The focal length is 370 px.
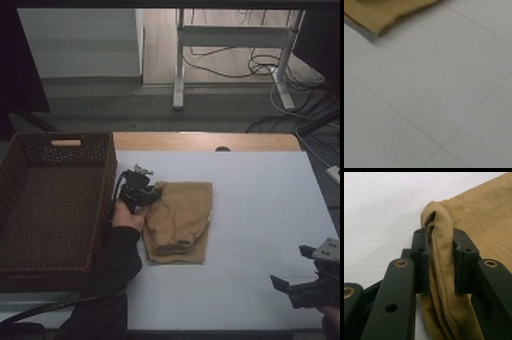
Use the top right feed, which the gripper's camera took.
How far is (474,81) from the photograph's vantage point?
0.25 meters

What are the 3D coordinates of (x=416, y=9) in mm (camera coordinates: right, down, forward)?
(-8, -58, 284)

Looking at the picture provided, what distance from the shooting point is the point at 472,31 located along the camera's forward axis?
0.27 m

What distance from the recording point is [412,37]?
276 millimetres

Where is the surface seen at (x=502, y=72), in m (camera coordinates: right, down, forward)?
(0.052, -0.008, 0.248)

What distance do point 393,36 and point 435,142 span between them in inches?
3.72

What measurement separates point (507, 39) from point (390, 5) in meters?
0.09

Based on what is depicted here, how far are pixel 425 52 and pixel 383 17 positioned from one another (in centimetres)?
4.2

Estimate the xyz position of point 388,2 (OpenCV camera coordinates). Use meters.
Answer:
(-0.030, -0.063, 0.287)

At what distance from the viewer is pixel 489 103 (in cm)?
23.6

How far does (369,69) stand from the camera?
264 mm

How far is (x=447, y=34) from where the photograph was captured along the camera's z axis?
0.27 meters

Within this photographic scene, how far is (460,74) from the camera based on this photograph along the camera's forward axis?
0.25m

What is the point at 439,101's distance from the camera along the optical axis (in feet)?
0.80

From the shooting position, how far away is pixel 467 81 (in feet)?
0.81

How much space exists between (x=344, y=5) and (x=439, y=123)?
12.6cm
